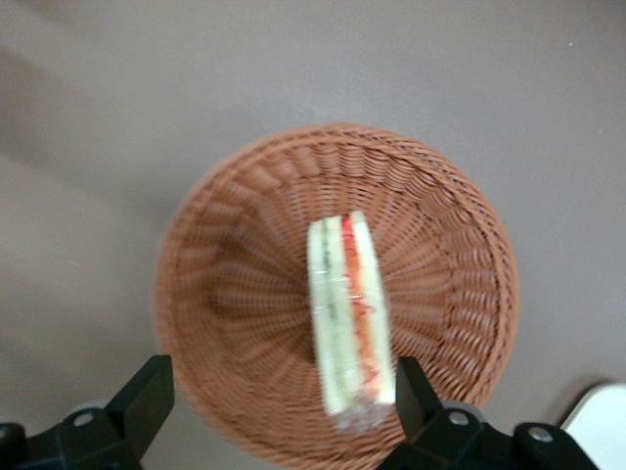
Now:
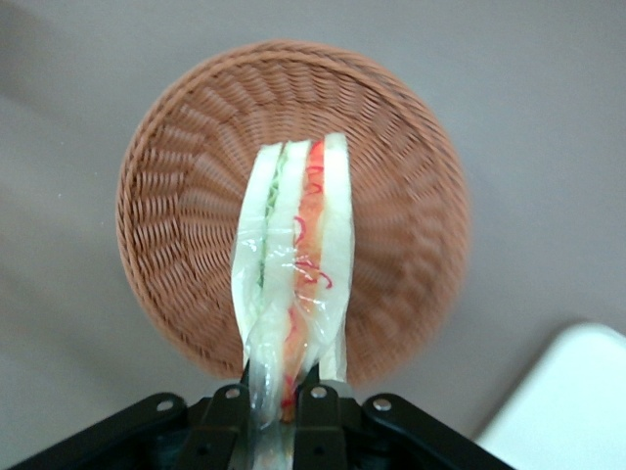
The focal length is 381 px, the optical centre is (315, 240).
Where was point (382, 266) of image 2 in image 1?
[423, 333]
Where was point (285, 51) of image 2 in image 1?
[346, 136]
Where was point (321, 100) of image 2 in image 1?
[368, 176]
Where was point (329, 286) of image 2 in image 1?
moved
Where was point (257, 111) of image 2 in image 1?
[301, 183]
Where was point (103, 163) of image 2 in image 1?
[124, 229]
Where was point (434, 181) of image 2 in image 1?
[482, 259]
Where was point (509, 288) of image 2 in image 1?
[535, 347]
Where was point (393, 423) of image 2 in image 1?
on the gripper
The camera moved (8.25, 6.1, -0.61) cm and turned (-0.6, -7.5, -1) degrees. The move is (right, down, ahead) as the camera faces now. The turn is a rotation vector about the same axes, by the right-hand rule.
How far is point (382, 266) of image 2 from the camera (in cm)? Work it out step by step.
Same point in image 1: (423, 333)
Lens distortion: small
Corrected for the turn = (423, 333) rotated by (0.6, 7.5, 1) degrees = (477, 335)
Disparity in x = 477 − 382 = 95 px
Pixels from centre = 477 − 315 = 162 px
Depth = (focal length × move right − pixels from centre × move ahead) ÷ disparity = (381 × 8.25 − 162 × (-0.61)) ÷ 95 = (3143.25 − (-98.82)) ÷ 95 = 3242.07 ÷ 95 = 34.1 cm
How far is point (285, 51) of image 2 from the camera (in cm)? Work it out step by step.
Same point in image 1: (346, 136)
Lens distortion: small
Corrected for the turn = (346, 136) rotated by (0.6, 7.5, 1) degrees = (399, 131)
Disparity in x = 399 − 285 = 114 px
Pixels from centre = 399 − 315 = 84 px
Depth = (focal length × move right − pixels from centre × move ahead) ÷ disparity = (381 × 8.25 − 84 × (-0.61)) ÷ 114 = (3143.25 − (-51.24)) ÷ 114 = 3194.49 ÷ 114 = 28.0 cm
